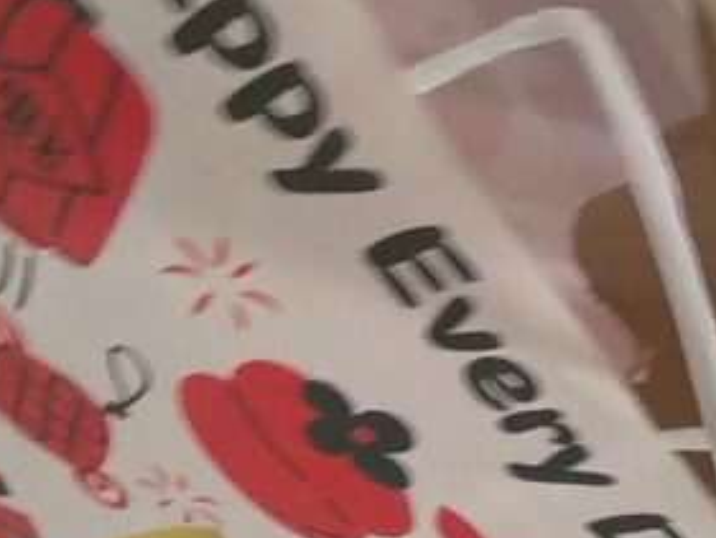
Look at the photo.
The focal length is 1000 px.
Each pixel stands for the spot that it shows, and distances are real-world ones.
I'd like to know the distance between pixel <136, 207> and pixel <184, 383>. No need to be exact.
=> Approximately 4 cm.
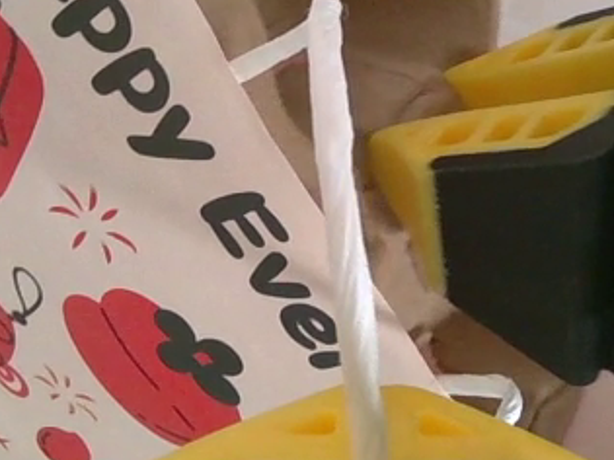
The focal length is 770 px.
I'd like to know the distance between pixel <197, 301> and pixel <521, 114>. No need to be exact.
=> Approximately 7 cm.
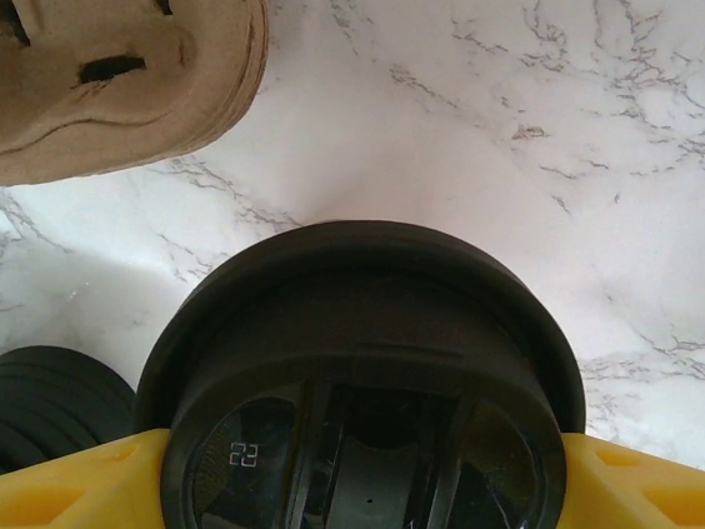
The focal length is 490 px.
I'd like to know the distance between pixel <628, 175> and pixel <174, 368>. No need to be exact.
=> Approximately 20 cm.
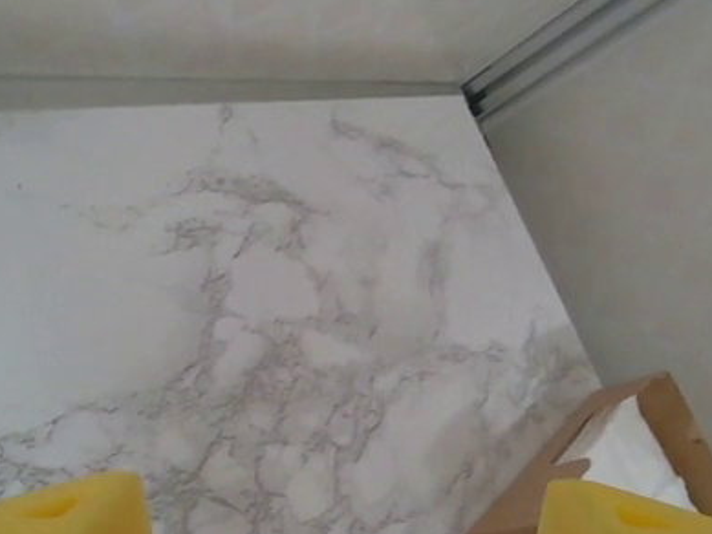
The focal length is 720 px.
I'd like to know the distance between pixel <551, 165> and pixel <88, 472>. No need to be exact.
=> Approximately 48 cm.
